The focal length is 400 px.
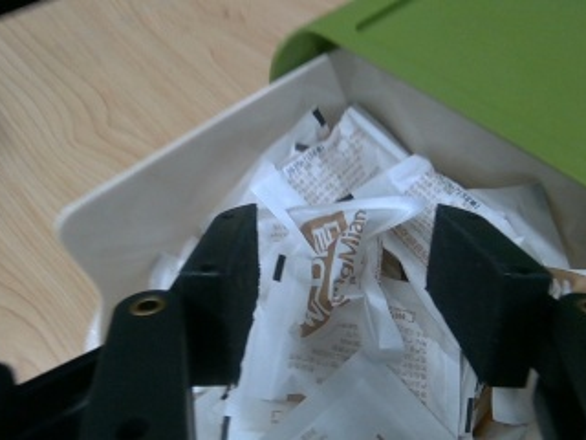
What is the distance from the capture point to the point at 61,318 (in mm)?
216

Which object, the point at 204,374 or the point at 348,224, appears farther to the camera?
the point at 348,224

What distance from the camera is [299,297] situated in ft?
0.41

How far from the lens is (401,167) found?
161 millimetres

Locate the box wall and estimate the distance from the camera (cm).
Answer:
(145, 195), 13.1 cm

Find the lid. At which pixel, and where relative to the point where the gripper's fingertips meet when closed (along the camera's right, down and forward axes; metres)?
(542, 94), offset (0.067, -0.046, 0.011)

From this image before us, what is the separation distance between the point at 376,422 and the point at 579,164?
0.09 meters

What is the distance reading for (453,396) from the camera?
0.12m

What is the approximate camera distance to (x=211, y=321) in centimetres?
7.3

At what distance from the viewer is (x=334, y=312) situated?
0.12 metres

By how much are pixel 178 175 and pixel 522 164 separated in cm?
11.8

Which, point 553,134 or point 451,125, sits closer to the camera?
point 553,134

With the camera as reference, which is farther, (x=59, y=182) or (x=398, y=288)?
(x=59, y=182)

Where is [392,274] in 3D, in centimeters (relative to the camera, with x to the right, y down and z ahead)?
(3.6, 1.9, 14.1)

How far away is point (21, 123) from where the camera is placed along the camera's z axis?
0.30 metres

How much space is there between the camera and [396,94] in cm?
16.1

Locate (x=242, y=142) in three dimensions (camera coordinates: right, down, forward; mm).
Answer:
(-18, -28, 146)

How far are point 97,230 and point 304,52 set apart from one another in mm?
93

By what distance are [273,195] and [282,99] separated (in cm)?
3.5
